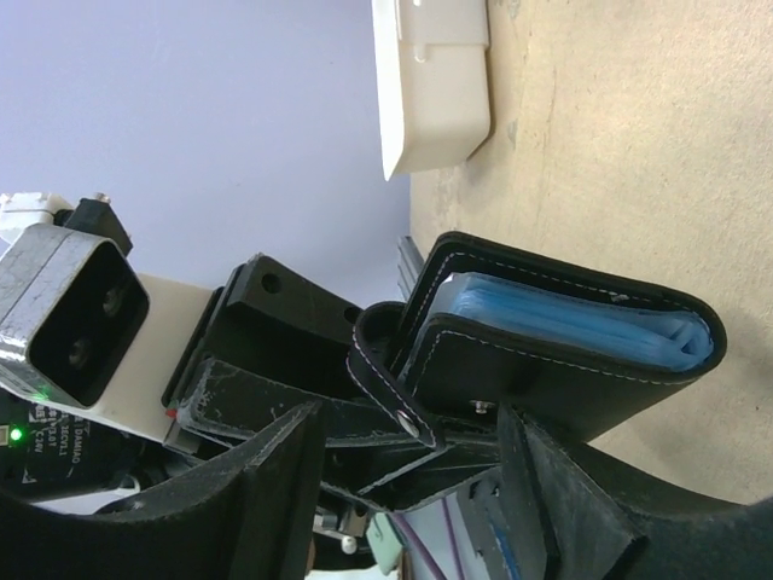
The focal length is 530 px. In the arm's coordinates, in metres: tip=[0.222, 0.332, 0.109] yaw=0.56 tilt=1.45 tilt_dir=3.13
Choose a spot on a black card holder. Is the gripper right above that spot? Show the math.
Black card holder: at (436, 365)
Where the gripper would land: (412, 390)
Gap right in the picture ≈ 0.011 m
Gap up in the picture ≈ 0.011 m
Picture right, in the arm's axes = (cos(yaw), sin(yaw)) = (cos(0.56), sin(0.56)) = (0.847, 0.531)
Picture up, in the arm's axes = (-sin(yaw), cos(yaw)) = (-0.531, 0.847)
Move = gap right × picture right + gap up × picture up = 0.011 × (0.847, 0.531) + 0.011 × (-0.531, 0.847) = (0.003, 0.015) m
New position = tip + move = (0.222, 0.332) + (0.003, 0.015) = (0.225, 0.347) m
Distance to move = √(0.003² + 0.015²) = 0.015 m
Lined up (within 0.02 m)? 0.015 < 0.02, so yes
